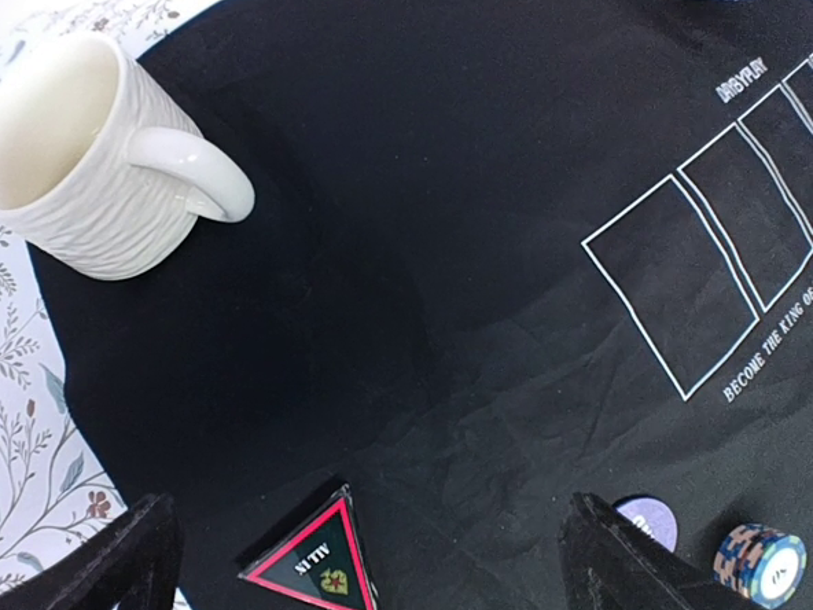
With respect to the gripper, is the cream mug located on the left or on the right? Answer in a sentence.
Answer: From the hand's current position, the cream mug is to the left.
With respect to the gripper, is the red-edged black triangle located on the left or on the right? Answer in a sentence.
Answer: From the hand's current position, the red-edged black triangle is to the left.
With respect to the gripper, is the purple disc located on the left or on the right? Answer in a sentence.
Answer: From the hand's current position, the purple disc is to the right.
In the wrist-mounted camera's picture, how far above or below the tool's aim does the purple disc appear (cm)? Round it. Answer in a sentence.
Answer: Seen from the wrist camera, the purple disc sits off the gripper axis vertically, at 9 cm down.
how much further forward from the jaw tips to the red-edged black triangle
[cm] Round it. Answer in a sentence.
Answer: Along the tool axis, the red-edged black triangle sits beyond the tool tip by 5 cm.
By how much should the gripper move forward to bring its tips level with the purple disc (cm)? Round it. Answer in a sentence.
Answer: Along the gripper's pointing direction, the purple disc lies ahead of the fingertips by 5 cm.
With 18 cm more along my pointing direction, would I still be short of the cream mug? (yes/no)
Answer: No.
